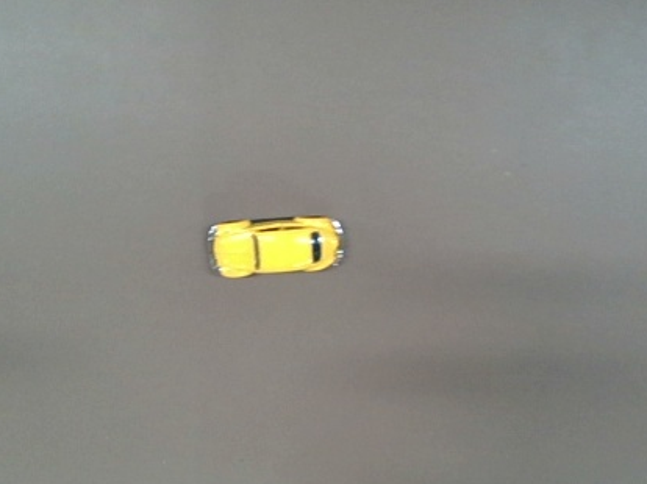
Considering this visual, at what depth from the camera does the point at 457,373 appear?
21.83 inches

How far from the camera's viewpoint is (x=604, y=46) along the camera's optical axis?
51.6cm

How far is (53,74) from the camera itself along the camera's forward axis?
0.491 m

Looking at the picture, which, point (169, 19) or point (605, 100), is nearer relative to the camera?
point (169, 19)

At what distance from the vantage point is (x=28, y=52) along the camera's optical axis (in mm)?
487

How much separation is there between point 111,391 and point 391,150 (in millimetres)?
329

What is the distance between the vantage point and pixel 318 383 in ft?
1.800

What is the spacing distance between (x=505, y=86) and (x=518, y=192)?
0.293 feet

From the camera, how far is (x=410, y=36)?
50.5cm

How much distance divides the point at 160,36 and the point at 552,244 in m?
0.375

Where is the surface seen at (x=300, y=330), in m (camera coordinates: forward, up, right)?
(0.540, -0.080, -0.021)

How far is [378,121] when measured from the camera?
1.689 feet

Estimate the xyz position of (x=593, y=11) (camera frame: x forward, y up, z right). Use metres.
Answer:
(0.511, 0.187, 0.219)

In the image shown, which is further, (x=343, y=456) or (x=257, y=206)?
(x=343, y=456)

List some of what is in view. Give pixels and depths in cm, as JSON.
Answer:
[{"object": "car", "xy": [275, 249], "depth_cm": 49.7}]

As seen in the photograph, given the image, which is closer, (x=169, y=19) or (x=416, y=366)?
(x=169, y=19)

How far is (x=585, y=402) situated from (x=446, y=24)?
365 mm

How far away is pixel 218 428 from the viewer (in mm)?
549
